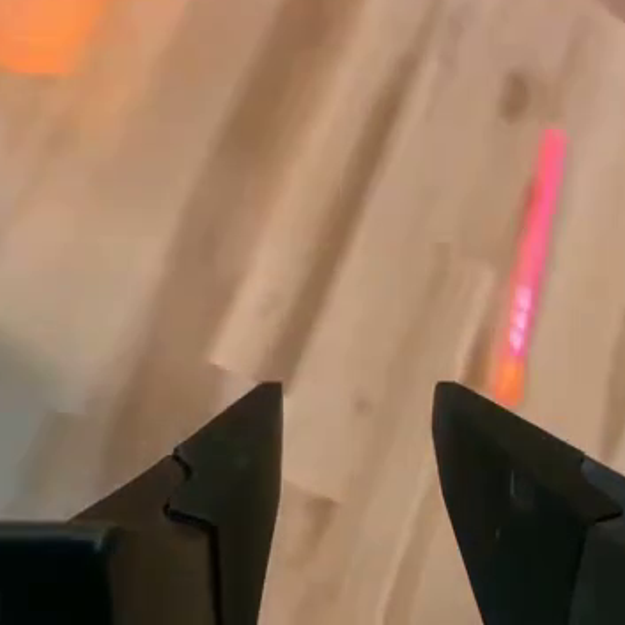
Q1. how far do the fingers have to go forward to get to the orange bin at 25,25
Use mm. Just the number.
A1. 207

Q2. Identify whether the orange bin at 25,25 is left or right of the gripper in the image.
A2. left

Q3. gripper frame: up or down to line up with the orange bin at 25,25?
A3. up

